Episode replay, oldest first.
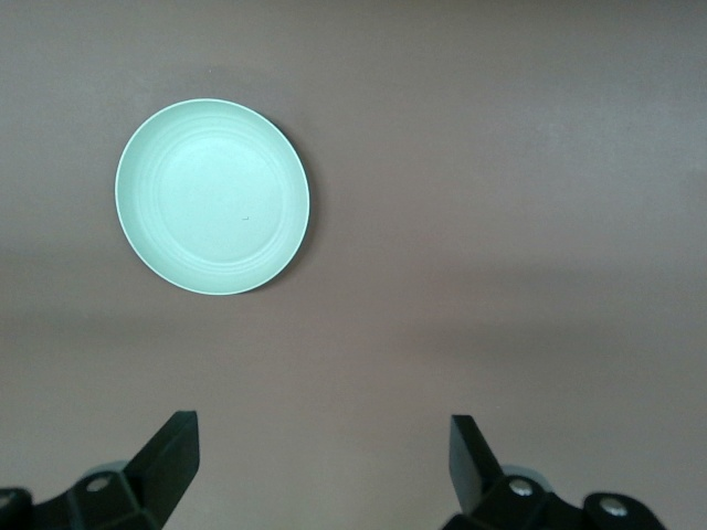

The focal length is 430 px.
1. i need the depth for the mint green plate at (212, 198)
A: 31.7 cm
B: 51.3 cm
B
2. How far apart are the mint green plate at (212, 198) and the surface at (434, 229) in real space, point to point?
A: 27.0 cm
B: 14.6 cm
A
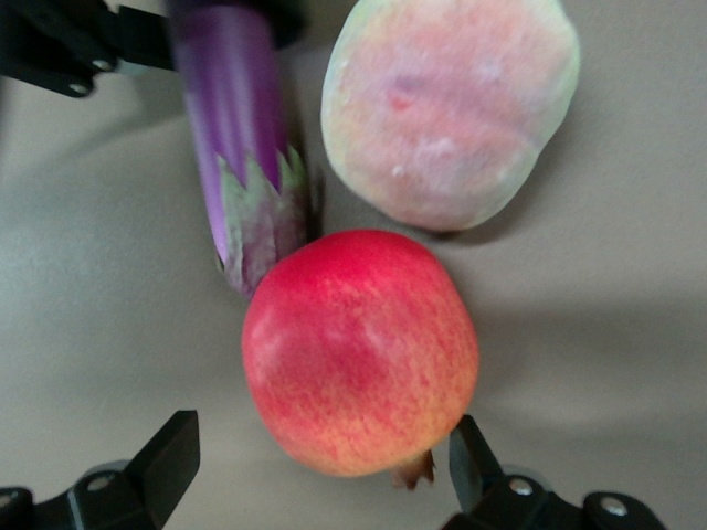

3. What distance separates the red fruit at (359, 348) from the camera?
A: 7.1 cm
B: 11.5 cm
B
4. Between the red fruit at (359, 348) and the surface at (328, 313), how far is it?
1.3 cm
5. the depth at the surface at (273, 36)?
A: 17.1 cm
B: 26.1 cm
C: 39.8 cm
A
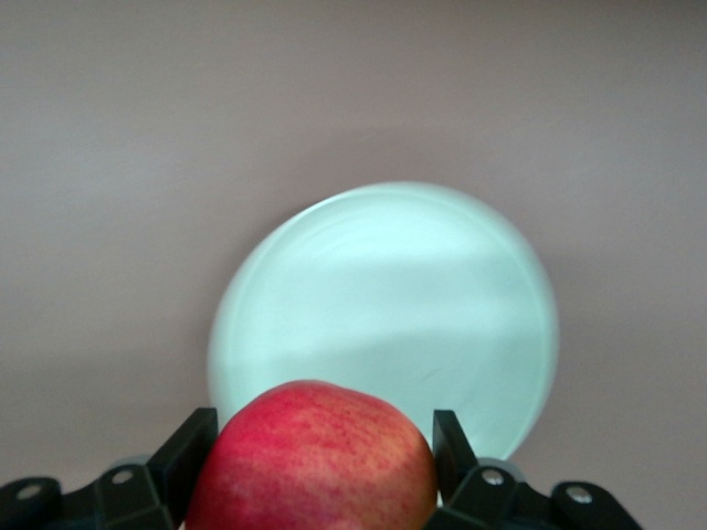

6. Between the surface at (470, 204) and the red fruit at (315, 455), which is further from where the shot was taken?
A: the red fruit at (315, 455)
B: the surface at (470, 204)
B
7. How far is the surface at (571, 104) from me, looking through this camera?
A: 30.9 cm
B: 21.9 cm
A
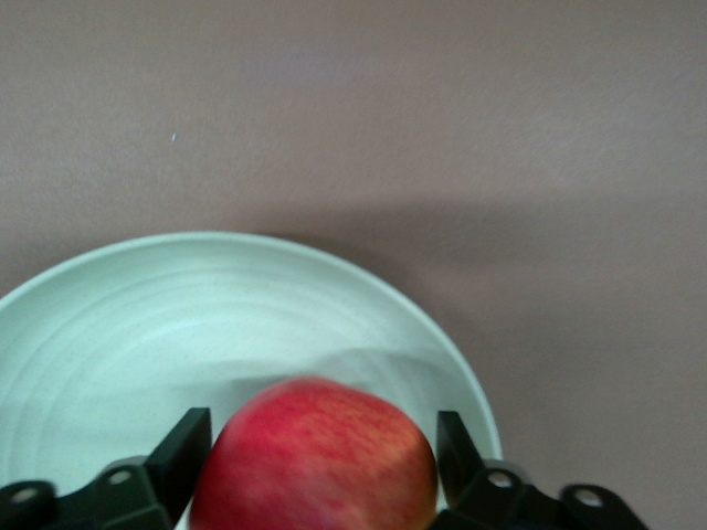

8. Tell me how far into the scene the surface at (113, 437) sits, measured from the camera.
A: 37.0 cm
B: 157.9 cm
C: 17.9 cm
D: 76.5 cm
C
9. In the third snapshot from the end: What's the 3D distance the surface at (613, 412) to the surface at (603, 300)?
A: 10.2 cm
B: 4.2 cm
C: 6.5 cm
B
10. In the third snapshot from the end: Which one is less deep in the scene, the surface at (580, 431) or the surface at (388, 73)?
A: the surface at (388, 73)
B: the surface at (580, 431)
A
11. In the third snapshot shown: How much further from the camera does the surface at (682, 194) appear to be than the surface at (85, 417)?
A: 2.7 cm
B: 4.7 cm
B
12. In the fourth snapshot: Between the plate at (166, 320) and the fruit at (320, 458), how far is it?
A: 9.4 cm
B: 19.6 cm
A
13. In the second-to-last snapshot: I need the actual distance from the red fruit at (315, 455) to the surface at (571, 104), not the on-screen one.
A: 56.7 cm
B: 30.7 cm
B
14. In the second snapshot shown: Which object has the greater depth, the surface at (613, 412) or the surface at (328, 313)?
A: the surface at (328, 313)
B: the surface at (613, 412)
B
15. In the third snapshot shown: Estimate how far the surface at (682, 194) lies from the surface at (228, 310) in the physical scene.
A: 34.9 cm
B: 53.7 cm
A
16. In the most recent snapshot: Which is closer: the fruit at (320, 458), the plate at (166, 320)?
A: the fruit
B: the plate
A
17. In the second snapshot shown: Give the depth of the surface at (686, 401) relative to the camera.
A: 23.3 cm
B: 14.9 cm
B
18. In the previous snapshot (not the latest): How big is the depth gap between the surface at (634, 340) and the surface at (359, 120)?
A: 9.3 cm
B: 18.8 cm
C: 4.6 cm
C
